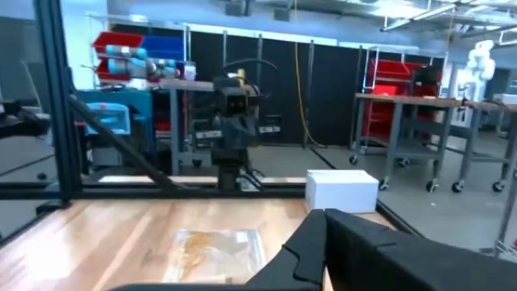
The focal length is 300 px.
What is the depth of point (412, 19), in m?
4.671
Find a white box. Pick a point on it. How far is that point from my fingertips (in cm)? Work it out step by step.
Where the fingertips would meet: pixel (323, 220), depth ≈ 10.9 cm
White box: pixel (342, 190), depth ≈ 70.2 cm
Ahead = object depth − fingertip depth = 70.2 − 10.9 = 59.3 cm
Right of the fingertips ≈ 10.3 cm
Down from the fingertips ≈ 3.0 cm
Total distance = √(ahead² + right² + down²) = √(59.3² + 10.3² + 3.0²) = 60.3 cm
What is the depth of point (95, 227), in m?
0.573
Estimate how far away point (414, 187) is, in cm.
345.9
